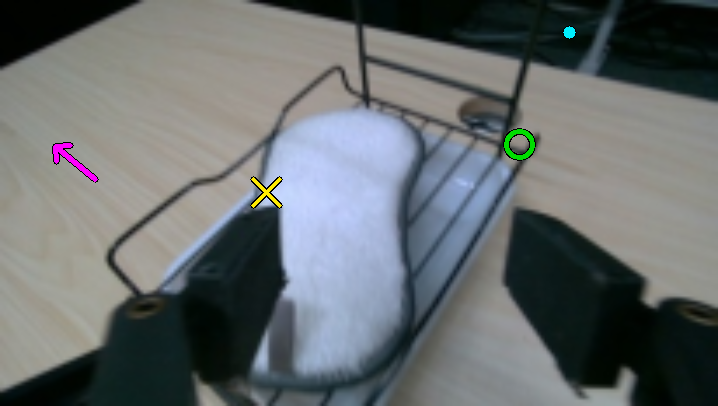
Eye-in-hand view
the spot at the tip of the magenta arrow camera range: 33.3cm
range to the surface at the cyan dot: 139.2cm
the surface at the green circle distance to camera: 26.5cm
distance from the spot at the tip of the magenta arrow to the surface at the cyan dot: 162.8cm
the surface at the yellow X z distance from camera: 19.2cm
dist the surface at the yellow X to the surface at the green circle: 18.3cm
